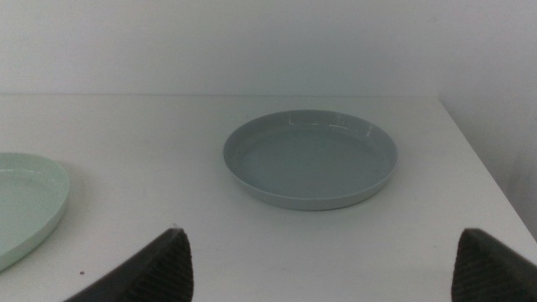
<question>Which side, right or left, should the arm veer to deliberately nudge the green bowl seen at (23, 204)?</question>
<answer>left</answer>
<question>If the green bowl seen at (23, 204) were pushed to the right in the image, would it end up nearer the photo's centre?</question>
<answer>yes</answer>
